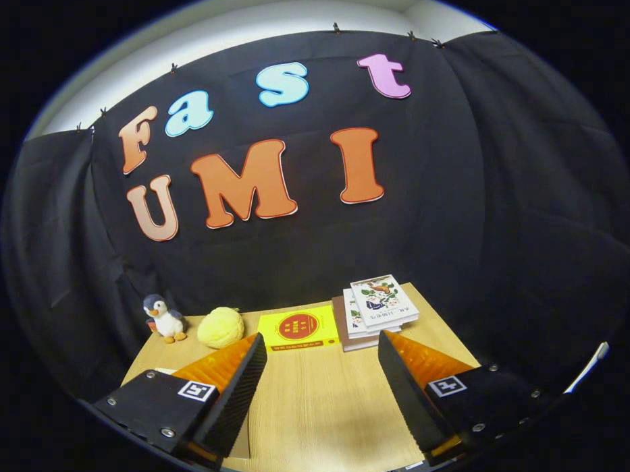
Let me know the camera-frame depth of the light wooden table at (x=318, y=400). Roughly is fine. 374 millimetres.
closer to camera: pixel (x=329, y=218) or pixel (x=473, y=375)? Pixel (x=473, y=375).
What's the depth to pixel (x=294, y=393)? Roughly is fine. 401 millimetres.
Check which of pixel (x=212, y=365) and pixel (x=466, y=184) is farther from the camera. Pixel (x=466, y=184).
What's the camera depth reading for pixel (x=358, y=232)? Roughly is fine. 799 millimetres.
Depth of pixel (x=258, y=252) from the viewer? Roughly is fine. 813 millimetres.
